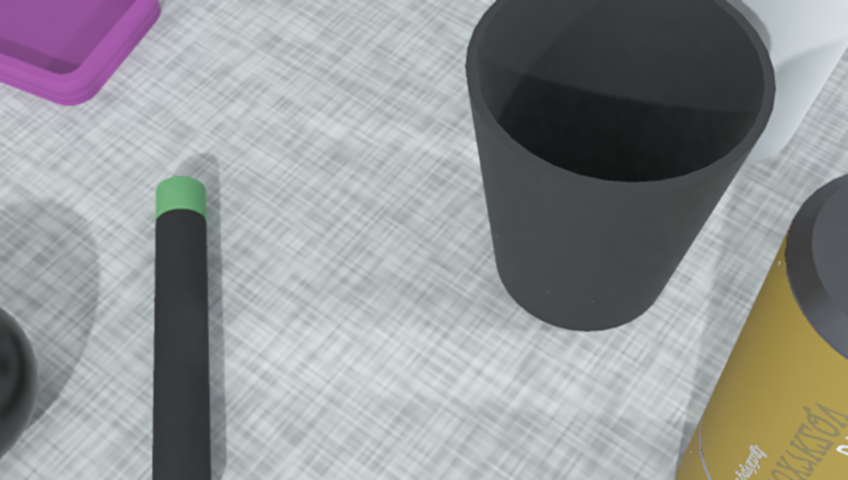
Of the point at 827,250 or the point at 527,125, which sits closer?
the point at 827,250

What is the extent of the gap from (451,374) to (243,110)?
0.13 m

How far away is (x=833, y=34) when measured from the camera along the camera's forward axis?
34.2 centimetres

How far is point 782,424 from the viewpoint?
0.24 metres

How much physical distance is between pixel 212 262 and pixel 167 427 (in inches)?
2.76

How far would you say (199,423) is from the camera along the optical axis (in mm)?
331

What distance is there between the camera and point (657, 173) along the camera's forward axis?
370 mm

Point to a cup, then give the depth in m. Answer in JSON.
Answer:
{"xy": [609, 125], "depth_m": 0.369}

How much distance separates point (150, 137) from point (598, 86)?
0.17 meters

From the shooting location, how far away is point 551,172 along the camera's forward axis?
284 millimetres

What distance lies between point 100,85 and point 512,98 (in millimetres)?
168

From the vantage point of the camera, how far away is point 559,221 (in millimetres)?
303

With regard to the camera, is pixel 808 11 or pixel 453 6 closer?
pixel 808 11

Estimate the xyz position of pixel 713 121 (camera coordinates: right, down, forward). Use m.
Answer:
(0.086, -0.035, 0.334)

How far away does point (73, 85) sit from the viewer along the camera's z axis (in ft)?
1.35

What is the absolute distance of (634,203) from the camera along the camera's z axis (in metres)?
0.29

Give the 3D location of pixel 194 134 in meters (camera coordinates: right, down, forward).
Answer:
(-0.084, -0.039, 0.411)

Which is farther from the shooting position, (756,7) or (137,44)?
(137,44)
